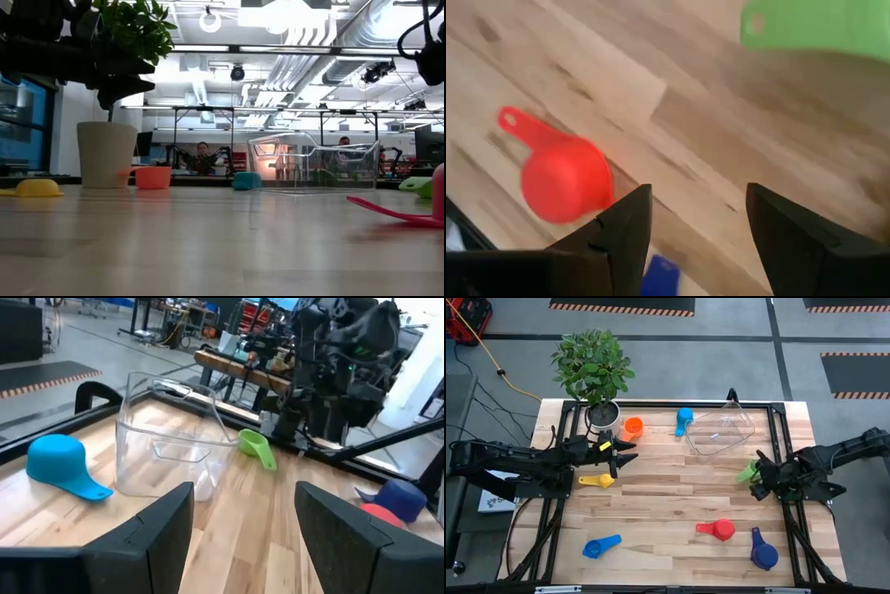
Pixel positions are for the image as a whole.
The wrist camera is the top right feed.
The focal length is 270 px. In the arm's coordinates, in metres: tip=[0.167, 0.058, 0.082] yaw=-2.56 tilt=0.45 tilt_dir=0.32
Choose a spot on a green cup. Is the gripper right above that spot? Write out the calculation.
Green cup: pixel (837, 29)
Going straight down, the gripper lands at: (748, 144)
Gap right in the image ~ 0.046 m
Gap up in the image ~ 0.069 m
Image right, in the arm's axes = (cos(yaw), sin(yaw)) = (cos(-2.56), sin(-2.56)) = (-0.836, -0.549)
Image up, in the arm's axes = (-sin(yaw), cos(yaw)) = (0.549, -0.836)
Move = gap right * image right + gap up * image up = 0.046 * (-0.836, -0.549) + 0.069 * (0.549, -0.836) = (-0.001, -0.083) m
Goal = tip + move = (0.167, 0.058) + (-0.001, -0.083) = (0.166, -0.025) m
Length of the move = sqrt((-0.001)**2 + (-0.083)**2) = 0.083 m
Lined up (within 0.02 m)? 0.083 >= 0.02, so no
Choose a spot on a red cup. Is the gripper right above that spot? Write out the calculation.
Red cup: pixel (565, 178)
Going straight down, the gripper lands at: (748, 144)
Gap right in the image ~ -0.133 m
Gap up in the image ~ -0.031 m
Image right, in the arm's axes = (cos(yaw), sin(yaw)) = (cos(-2.56), sin(-2.56)) = (-0.836, -0.549)
Image up, in the arm's axes = (-sin(yaw), cos(yaw)) = (0.549, -0.836)
Move = gap right * image right + gap up * image up = -0.133 * (-0.836, -0.549) + (-0.031) * (0.549, -0.836) = (0.094, 0.099) m
Goal = tip + move = (0.167, 0.058) + (0.094, 0.099) = (0.261, 0.157) m
Length of the move = sqrt(0.094**2 + 0.099**2) = 0.137 m
Lined up (within 0.02 m)? 0.137 >= 0.02, so no
